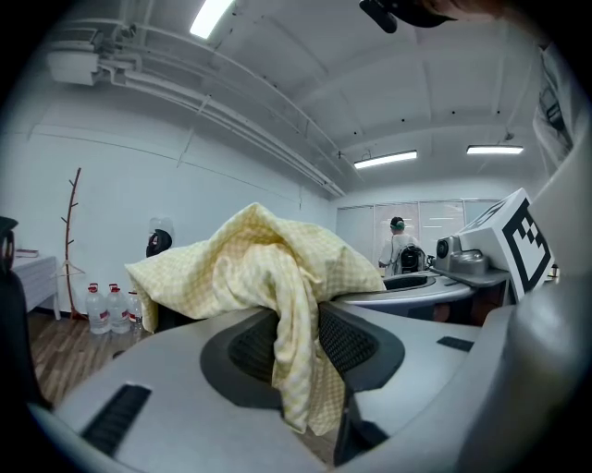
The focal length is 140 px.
(1) What's the depth of pixel (187, 217) in this frame?
Solution: 1.54 m, roughly.
(2) How far into the scene is pixel (169, 200), counting from the camera?
Solution: Close to 1.36 m.
(3) What's the camera's distance to pixel (184, 200)?
Solution: The camera is 1.50 m from pixel (184, 200).
(4) Could you figure out which of pixel (347, 189) and pixel (258, 114) is farther away?
Solution: Pixel (347, 189), I'd say.
